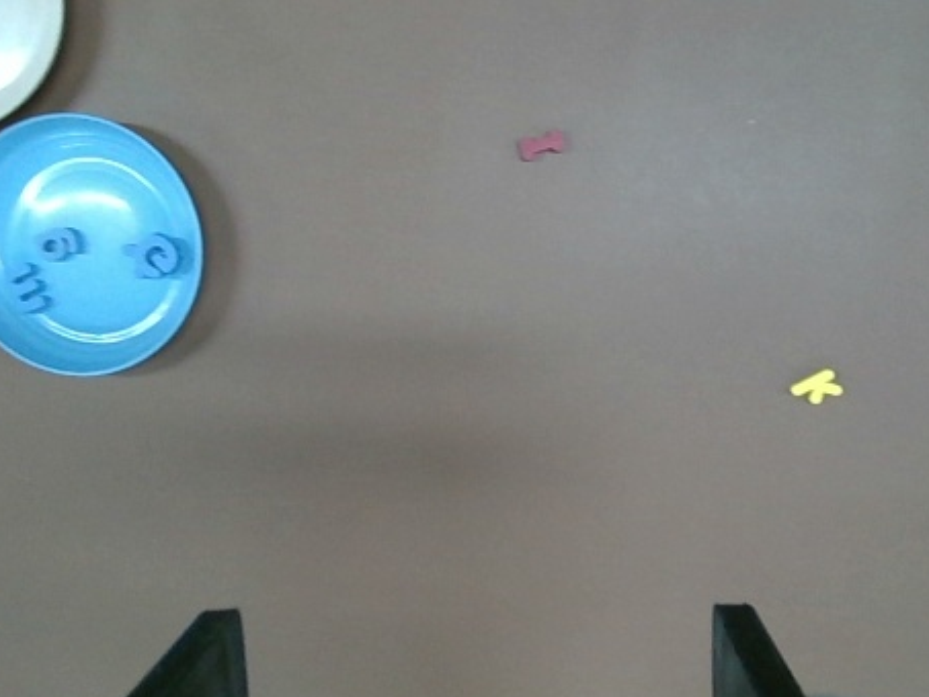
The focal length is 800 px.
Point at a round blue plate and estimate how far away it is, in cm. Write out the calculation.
Position in the image: (70, 224)
Edges: (74, 115), (74, 374)
Size in pixels = 374 - 115 = 259 px
Physical size ≈ 19.5 cm
Depth = focal length * physical size / size in pixels = 800 * 19.5 / 259 = 60.2 cm
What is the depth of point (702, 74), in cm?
57.7
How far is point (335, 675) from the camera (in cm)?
65.2
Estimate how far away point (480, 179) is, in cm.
59.5
